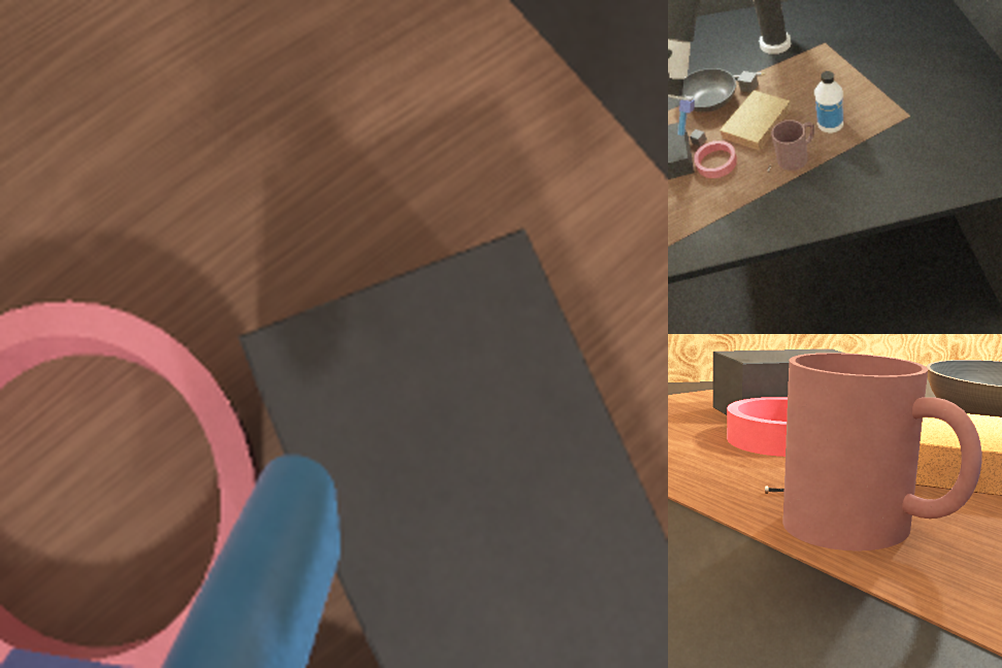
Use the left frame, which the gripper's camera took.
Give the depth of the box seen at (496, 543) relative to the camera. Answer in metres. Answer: Somewhere near 0.17 metres.
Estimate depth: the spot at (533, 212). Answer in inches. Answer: Looks like 9 inches.
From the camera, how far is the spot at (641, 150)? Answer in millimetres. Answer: Depth: 245 millimetres.
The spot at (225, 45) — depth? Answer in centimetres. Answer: Its depth is about 25 centimetres.
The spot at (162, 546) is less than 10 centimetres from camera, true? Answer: No
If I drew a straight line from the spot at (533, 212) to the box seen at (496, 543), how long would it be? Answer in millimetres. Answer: Somewhere around 106 millimetres.
